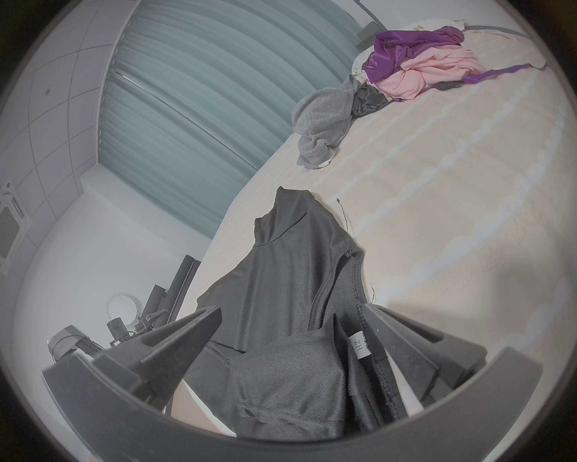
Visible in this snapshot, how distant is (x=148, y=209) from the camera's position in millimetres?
1949

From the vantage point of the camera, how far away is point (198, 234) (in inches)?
99.20

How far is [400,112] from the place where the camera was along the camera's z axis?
0.200m

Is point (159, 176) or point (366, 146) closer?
point (366, 146)

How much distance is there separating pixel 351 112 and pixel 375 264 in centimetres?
39.1

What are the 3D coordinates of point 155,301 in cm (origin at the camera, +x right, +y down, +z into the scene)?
(-179.0, 94.9, 159.2)

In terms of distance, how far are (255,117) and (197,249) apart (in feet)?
7.029

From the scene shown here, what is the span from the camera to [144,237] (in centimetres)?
182.1

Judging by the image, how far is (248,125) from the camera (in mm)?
1301

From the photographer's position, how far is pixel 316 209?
21.3cm

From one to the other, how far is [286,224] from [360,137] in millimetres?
227

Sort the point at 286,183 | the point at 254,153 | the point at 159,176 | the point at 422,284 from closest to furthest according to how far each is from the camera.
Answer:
the point at 422,284, the point at 286,183, the point at 254,153, the point at 159,176

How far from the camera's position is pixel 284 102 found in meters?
1.138

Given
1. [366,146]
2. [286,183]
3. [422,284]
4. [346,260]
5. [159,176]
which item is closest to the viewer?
[422,284]

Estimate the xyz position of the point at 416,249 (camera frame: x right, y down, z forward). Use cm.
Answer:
(10.4, 1.5, 10.4)

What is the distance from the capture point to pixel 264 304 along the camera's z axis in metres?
0.212

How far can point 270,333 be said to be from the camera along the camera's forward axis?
17.0 centimetres

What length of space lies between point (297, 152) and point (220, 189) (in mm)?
1590

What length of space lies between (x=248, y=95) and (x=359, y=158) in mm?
1467

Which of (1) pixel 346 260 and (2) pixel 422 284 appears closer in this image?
(2) pixel 422 284

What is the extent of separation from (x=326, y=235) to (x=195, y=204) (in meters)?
2.377

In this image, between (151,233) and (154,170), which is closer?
(154,170)

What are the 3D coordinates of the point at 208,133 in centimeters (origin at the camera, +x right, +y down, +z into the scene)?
(-82.5, -101.6, 135.0)
